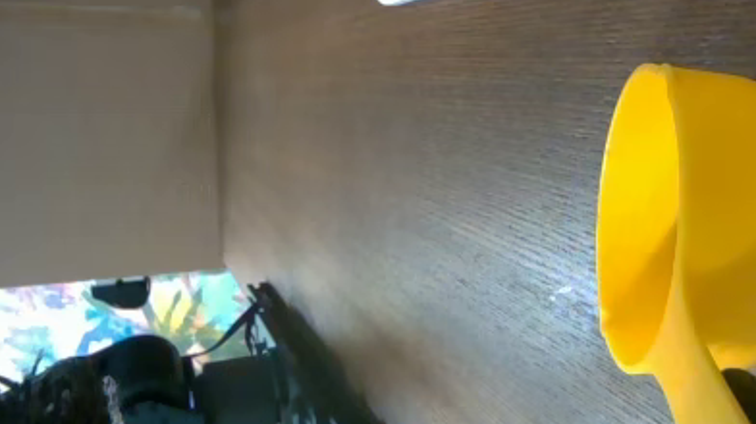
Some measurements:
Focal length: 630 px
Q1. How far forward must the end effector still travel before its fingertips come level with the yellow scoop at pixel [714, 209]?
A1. Estimated 2.5 centimetres.

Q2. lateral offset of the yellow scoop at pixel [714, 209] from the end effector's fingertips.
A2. 5.3 centimetres to the right or so.

